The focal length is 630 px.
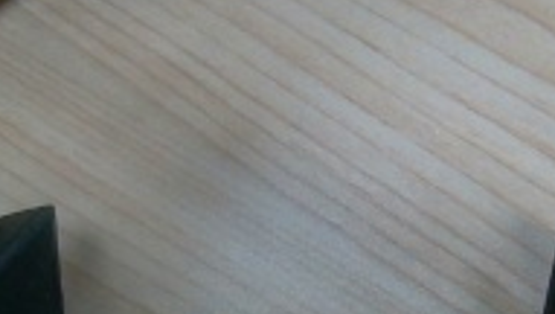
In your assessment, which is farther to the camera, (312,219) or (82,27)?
(82,27)

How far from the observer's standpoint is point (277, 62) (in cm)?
13.2

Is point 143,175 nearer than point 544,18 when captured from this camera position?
Yes

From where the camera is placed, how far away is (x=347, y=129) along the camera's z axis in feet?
0.40

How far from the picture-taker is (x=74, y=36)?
0.437 feet

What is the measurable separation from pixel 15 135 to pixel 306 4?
0.07m

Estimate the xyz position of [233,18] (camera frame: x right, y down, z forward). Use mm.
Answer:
(-10, -29, 138)

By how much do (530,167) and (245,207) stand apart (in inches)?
2.11

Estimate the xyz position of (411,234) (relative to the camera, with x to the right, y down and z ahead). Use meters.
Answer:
(0.023, 0.014, 0.111)

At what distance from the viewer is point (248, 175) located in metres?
0.12

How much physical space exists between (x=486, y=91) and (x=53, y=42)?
0.09 m

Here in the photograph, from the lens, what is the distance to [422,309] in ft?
0.34

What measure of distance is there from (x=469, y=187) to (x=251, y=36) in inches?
2.12

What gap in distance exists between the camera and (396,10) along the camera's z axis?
5.56 inches

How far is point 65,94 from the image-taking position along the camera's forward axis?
125 millimetres

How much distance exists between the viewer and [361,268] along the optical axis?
0.351 feet

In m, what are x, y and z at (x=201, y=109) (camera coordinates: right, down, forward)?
(-0.015, -0.009, 0.124)

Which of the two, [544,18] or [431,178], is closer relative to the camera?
[431,178]

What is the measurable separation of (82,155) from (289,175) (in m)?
0.04

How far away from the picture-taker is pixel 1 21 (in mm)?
135

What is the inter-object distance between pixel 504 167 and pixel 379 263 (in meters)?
0.03
